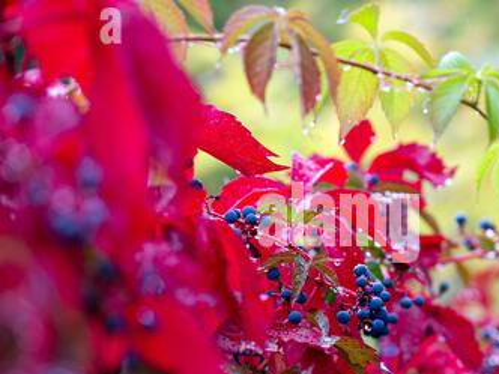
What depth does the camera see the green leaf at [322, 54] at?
Along the camera's viewing axis, the green leaf at [322, 54] is 82.8 cm out.
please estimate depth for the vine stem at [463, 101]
In camera coordinates, the vine stem at [463, 101] has a depth of 102.1 cm.
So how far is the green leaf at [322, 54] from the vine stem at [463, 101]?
The green leaf at [322, 54] and the vine stem at [463, 101] sit about 21.7 cm from each other.
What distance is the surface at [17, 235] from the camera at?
The depth of the surface at [17, 235] is 66.6 cm.
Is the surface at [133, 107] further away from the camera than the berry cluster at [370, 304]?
no
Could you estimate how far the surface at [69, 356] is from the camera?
The z-distance from the camera to the surface at [69, 356] is 65.5 cm.
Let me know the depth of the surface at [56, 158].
The camera is separated from the surface at [56, 158] by 67.3 cm.
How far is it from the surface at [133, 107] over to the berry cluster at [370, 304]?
As the crow flies, the surface at [133, 107] to the berry cluster at [370, 304] is 32.9 cm.
